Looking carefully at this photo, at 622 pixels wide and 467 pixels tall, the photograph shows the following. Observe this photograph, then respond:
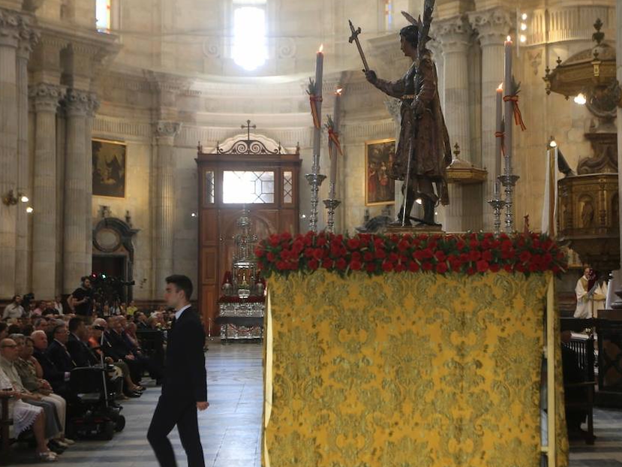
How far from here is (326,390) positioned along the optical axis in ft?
17.8

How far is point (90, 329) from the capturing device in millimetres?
13744

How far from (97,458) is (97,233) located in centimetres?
2070

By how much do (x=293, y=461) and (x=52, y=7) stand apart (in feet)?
76.1

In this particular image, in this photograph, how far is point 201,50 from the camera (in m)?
31.4

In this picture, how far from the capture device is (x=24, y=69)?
878 inches

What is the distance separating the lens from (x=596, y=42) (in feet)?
46.2

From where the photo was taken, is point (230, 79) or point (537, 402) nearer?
point (537, 402)

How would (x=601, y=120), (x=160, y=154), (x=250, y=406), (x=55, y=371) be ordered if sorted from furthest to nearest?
(x=160, y=154) > (x=601, y=120) > (x=250, y=406) > (x=55, y=371)

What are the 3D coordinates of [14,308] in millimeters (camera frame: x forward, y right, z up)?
(18824, -6127, -1550)

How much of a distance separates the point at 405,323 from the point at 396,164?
8.33 feet

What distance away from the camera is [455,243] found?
5.31 meters

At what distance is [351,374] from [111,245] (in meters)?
24.9

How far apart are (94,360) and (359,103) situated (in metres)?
19.8

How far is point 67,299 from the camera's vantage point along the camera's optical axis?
22.7 meters

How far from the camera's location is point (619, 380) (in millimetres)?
12124

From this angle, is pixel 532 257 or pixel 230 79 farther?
pixel 230 79

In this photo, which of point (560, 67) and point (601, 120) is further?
point (601, 120)

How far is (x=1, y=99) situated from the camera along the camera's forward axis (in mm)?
21165

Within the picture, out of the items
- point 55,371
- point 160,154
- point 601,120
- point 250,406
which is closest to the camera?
point 55,371

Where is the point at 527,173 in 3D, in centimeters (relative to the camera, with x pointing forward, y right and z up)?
(2090, 516, 144)

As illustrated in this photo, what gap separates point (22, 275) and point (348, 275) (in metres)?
19.3

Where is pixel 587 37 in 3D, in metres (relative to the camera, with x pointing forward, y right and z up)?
(20.53, 6.47, 4.58)
